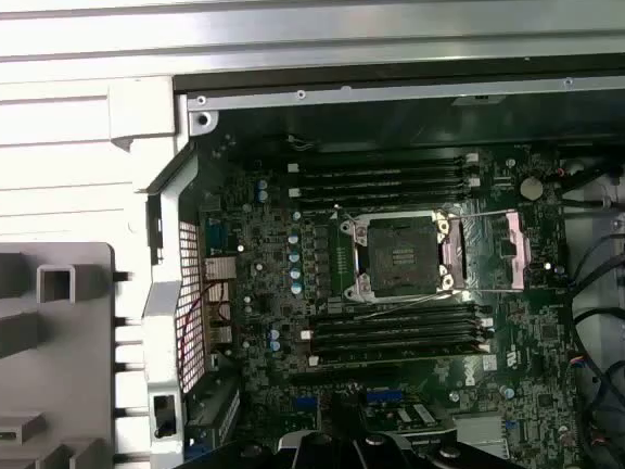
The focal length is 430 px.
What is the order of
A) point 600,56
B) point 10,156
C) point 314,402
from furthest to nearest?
point 10,156
point 314,402
point 600,56

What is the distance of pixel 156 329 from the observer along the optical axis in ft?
0.68

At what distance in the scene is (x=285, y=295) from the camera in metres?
0.36

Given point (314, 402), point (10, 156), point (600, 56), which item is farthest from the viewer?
point (10, 156)

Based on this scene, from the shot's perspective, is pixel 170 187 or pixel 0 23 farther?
pixel 0 23

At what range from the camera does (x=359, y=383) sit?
1.169ft

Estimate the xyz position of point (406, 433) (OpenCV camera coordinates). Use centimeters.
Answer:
(6.3, 13.4, 28.5)

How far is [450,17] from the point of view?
1.274 ft

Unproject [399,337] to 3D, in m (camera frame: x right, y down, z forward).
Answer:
(0.073, 0.086, 0.358)

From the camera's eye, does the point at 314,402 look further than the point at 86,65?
No

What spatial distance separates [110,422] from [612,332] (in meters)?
0.45

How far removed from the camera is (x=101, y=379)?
368mm

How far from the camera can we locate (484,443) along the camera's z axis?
0.35 m

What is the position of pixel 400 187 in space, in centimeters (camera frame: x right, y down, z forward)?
(7.5, -4.0, 36.4)

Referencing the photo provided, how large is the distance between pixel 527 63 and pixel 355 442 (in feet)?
0.67

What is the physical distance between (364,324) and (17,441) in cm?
29.6

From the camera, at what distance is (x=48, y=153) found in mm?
381

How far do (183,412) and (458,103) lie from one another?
222 mm

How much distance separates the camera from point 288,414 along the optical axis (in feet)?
1.16

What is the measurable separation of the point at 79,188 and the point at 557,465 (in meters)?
0.48

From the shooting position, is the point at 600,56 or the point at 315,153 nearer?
the point at 600,56

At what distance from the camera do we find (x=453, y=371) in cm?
36.0

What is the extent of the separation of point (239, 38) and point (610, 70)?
0.951 feet
